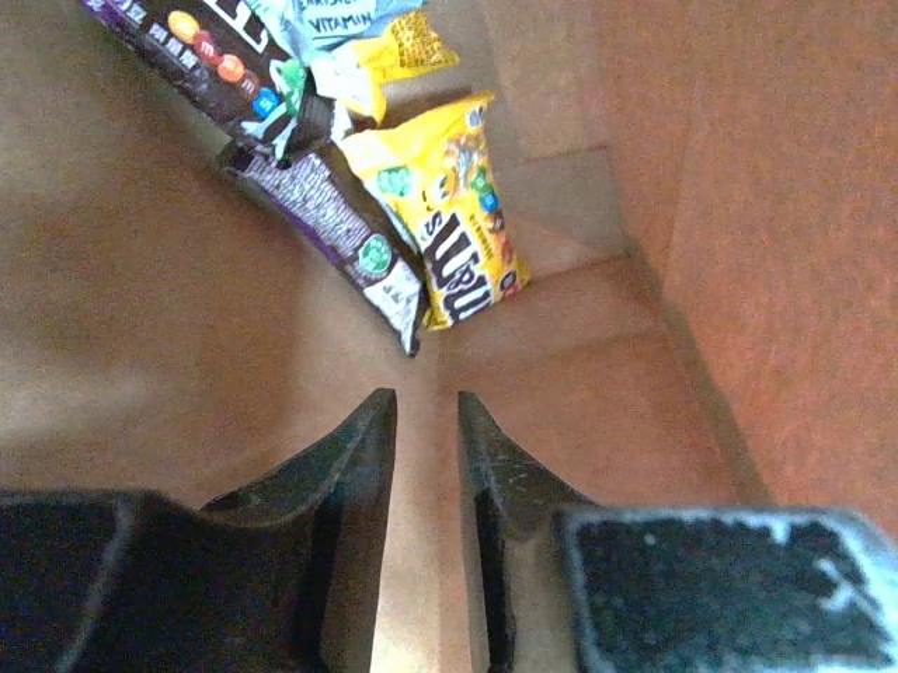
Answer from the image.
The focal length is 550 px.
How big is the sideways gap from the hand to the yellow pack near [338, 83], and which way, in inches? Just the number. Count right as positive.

-1.6

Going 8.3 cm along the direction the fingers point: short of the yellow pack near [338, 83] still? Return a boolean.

True

